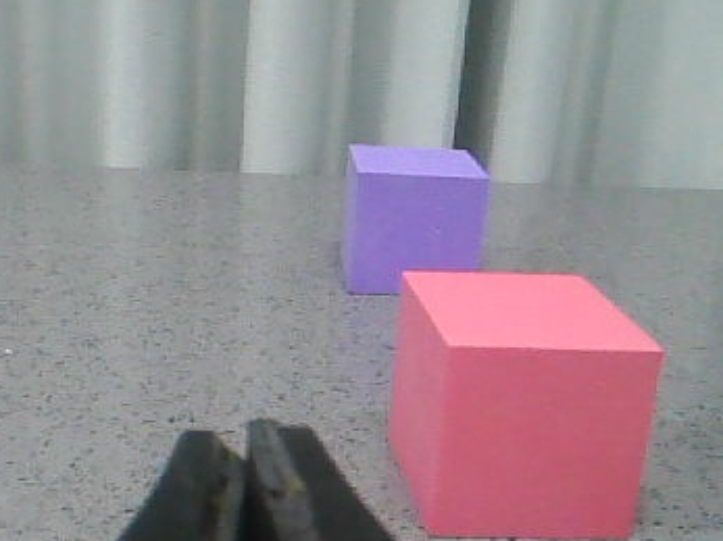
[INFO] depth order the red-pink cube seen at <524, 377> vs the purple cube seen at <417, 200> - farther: The purple cube
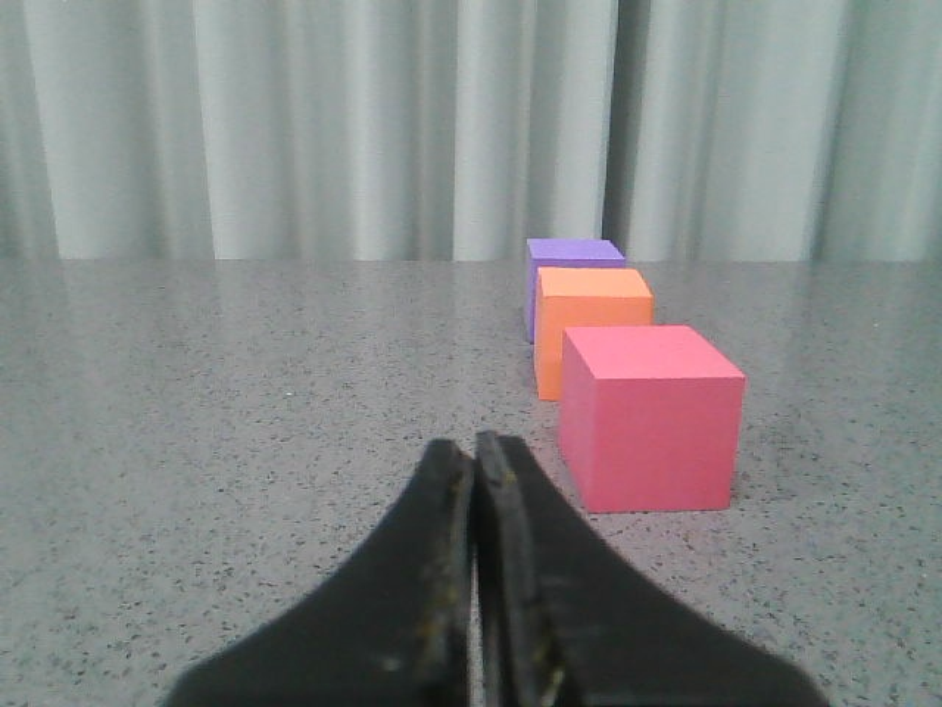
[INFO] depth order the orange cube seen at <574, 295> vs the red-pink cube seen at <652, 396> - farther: The orange cube
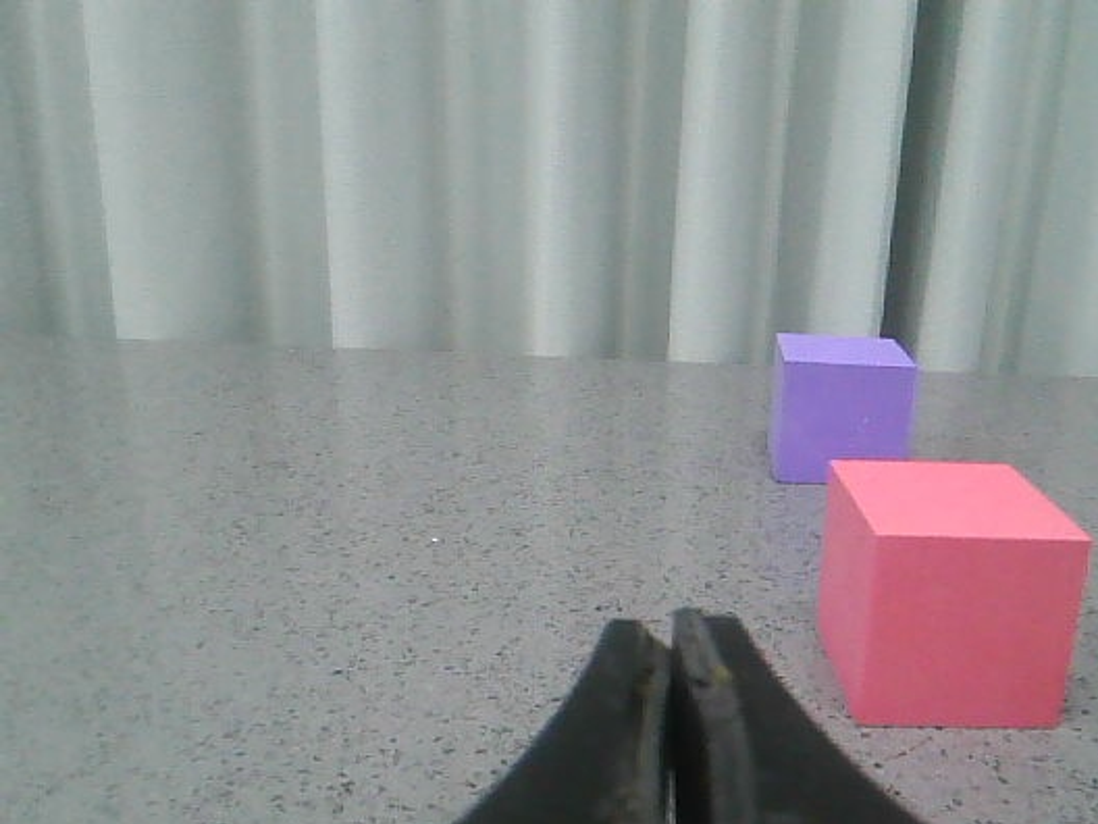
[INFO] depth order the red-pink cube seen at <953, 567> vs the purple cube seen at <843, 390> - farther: The purple cube
